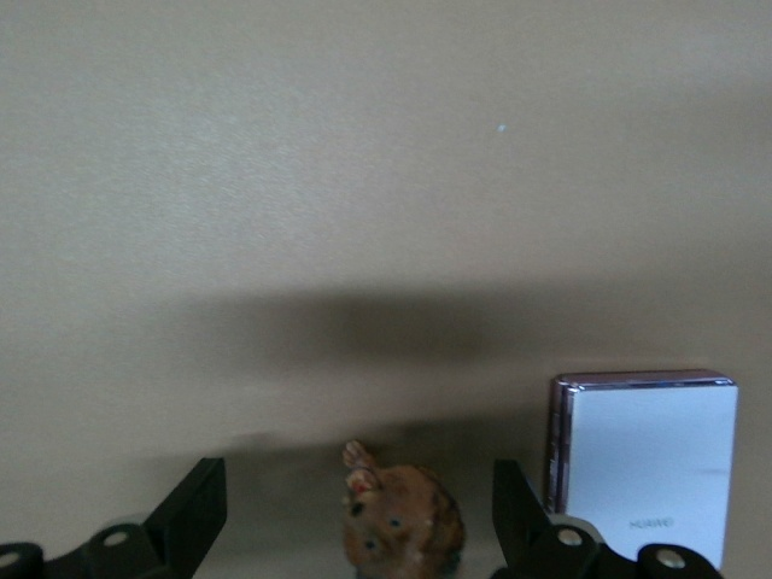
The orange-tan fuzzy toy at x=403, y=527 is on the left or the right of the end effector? Hmm, right.
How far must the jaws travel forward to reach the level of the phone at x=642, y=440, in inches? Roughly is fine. 1 in more.
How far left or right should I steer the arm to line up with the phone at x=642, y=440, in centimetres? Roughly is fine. For the phone at x=642, y=440: 11 cm to the right.
